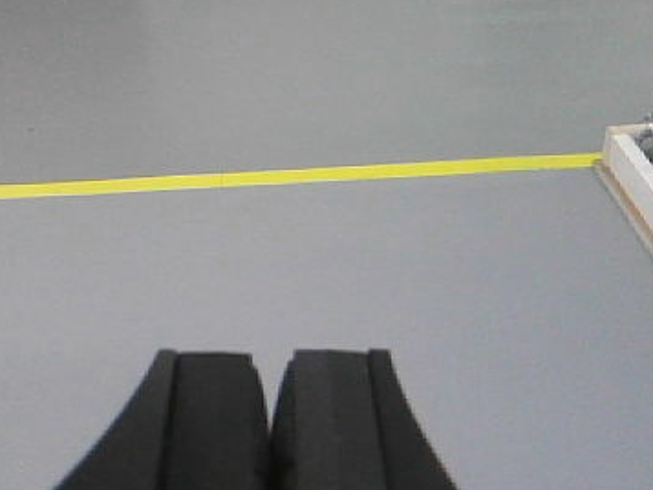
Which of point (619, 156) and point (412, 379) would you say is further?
point (619, 156)

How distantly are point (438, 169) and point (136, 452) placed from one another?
5.850 feet

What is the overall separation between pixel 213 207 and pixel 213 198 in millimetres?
32

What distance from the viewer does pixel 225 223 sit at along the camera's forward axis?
1723mm

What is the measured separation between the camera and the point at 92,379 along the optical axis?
4.586 feet

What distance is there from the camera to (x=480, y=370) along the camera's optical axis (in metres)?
1.388

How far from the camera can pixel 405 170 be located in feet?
6.086

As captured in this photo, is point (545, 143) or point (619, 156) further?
point (545, 143)

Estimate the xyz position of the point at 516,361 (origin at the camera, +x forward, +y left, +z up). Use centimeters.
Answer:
(140.0, -28.5, -17.4)

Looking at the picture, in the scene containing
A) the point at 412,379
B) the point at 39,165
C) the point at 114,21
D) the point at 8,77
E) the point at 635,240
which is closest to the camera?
the point at 412,379

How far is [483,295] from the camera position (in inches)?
60.19

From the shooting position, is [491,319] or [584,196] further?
[584,196]

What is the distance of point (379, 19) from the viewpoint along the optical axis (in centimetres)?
252.8

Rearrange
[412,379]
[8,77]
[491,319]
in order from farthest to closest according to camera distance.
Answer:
[8,77]
[491,319]
[412,379]

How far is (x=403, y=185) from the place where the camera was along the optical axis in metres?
1.809

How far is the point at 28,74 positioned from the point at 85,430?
131.0 centimetres

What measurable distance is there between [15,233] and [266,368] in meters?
0.644

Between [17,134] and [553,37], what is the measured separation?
1383 mm

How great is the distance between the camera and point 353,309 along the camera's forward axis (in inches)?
59.38

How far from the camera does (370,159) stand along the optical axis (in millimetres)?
1908

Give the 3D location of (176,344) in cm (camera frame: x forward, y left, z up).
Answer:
(144.0, 24.0, -15.9)

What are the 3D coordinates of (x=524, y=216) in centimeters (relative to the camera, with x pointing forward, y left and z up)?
(171.1, -36.7, 5.4)

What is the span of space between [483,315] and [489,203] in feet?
1.077
